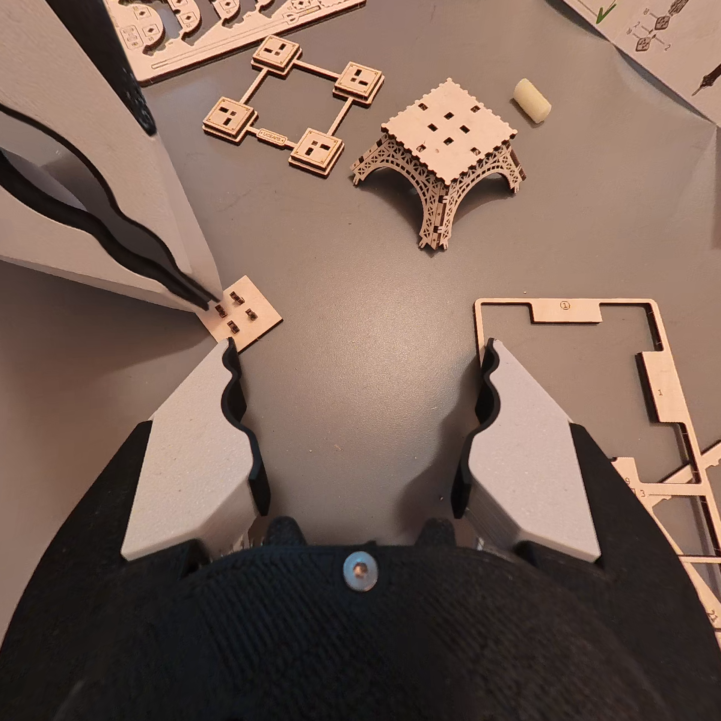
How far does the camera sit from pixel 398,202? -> 0.17 m
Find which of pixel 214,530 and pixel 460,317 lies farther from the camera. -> pixel 460,317
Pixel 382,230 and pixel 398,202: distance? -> 0.02 m
